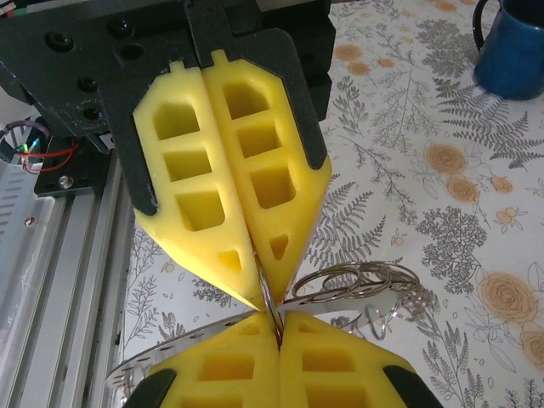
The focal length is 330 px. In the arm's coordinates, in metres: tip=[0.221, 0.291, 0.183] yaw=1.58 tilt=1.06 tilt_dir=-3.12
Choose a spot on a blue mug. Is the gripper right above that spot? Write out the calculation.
Blue mug: at (508, 70)
Spot straight below the gripper: (284, 395)
Gap right in the image ~ 0.260 m
Gap up in the image ~ 0.302 m
Image right, in the arm's axes = (cos(yaw), sin(yaw)) = (cos(1.58), sin(1.58)) = (-0.009, 1.000)
Image up, in the arm's axes = (-sin(yaw), cos(yaw)) = (-1.000, -0.009)
Move = gap right * image right + gap up * image up = 0.260 * (-0.009, 1.000) + 0.302 * (-1.000, -0.009) = (-0.304, 0.257) m
New position = tip + move = (0.221, 0.291) + (-0.304, 0.257) = (-0.083, 0.548) m
Distance to move = sqrt((-0.304)**2 + 0.257**2) = 0.398 m
Lined up (within 0.02 m)? 0.398 >= 0.02, so no
